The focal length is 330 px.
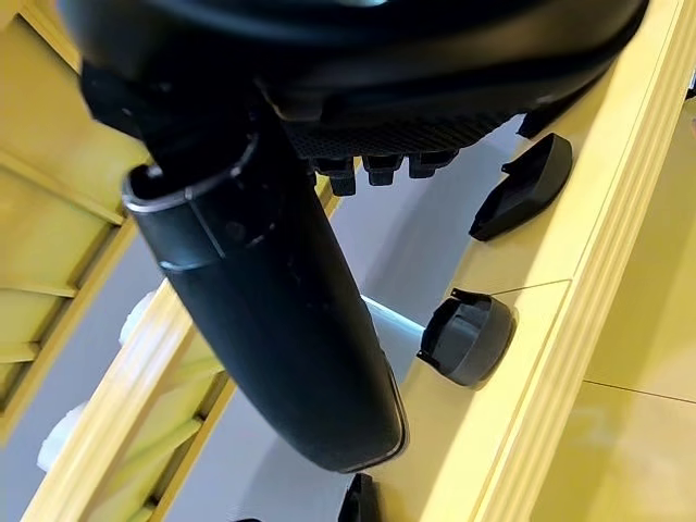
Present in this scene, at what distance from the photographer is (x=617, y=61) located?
0.541m

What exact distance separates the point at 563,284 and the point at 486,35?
0.427 m

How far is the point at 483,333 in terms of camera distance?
1.435 feet

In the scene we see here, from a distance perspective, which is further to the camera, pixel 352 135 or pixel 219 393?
pixel 219 393

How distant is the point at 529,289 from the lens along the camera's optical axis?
455 mm

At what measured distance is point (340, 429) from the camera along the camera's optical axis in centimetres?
8.4

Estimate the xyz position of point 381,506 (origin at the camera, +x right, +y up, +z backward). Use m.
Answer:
(0.058, -0.397, -0.547)

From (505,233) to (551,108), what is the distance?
0.291 meters

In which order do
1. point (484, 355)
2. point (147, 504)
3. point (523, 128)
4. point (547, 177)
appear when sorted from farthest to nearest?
1. point (523, 128)
2. point (147, 504)
3. point (547, 177)
4. point (484, 355)

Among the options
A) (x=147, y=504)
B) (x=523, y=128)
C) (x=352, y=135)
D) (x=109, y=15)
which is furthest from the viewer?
(x=523, y=128)

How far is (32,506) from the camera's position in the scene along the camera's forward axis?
324 millimetres

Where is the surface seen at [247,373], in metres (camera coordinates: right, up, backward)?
(-0.021, -0.022, -0.070)

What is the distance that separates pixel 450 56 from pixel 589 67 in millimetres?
22

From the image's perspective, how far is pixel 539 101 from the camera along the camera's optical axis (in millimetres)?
53

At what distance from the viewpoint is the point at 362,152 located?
2.82 inches

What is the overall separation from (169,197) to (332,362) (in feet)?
0.150

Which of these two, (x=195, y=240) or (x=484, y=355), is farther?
(x=484, y=355)

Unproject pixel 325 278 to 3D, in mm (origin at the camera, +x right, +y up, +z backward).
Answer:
(-4, -2, -66)

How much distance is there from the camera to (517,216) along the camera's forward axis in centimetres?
57.1

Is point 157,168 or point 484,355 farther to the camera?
point 484,355

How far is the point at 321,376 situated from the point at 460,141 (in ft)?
0.191

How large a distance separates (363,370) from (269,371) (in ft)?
0.074

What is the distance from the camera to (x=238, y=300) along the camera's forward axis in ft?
0.198
